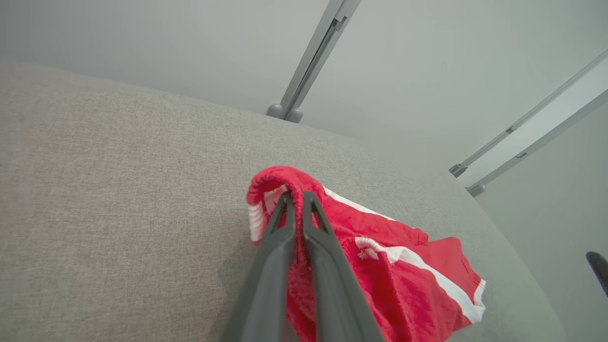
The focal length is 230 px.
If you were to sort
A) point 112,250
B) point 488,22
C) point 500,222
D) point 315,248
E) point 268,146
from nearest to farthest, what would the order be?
point 315,248, point 112,250, point 268,146, point 488,22, point 500,222

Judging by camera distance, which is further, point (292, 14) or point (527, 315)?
point (292, 14)

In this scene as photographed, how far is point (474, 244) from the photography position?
389 mm

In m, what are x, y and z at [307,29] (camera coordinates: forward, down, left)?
(0.536, -0.310, -0.010)

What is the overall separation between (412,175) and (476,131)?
78.2cm

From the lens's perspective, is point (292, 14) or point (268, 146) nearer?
point (268, 146)

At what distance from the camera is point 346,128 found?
0.82 meters

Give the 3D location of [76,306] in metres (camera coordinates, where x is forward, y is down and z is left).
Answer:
(0.127, 0.082, 0.130)

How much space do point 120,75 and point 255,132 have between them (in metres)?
0.41

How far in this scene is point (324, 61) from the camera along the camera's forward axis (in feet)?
2.01

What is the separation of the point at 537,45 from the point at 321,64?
0.73m

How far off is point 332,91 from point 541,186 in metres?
0.93

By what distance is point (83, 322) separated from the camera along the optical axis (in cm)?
12.4

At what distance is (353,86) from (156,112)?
0.56 meters

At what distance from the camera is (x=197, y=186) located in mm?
216

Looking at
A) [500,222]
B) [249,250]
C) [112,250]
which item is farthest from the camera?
[500,222]

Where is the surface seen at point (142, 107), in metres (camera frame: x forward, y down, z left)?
(0.261, -0.064, 0.181)

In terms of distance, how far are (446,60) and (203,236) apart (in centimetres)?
81.1

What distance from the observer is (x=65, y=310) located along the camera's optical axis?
123 mm

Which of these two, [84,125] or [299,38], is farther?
[299,38]

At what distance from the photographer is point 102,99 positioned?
24.3cm

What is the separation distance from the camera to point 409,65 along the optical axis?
0.68m

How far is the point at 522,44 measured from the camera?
27.65 inches
